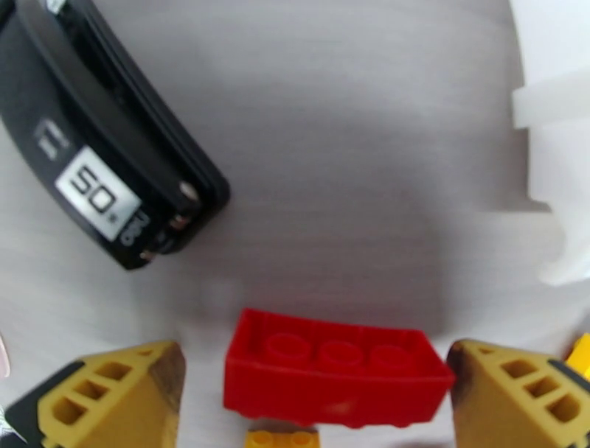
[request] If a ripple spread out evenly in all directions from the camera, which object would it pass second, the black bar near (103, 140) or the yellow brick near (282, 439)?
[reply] the yellow brick
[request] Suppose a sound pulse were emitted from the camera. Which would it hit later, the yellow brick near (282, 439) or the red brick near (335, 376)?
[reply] the yellow brick
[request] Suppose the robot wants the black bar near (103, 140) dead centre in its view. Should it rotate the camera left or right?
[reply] left
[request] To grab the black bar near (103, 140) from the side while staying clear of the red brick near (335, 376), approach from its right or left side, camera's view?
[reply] left
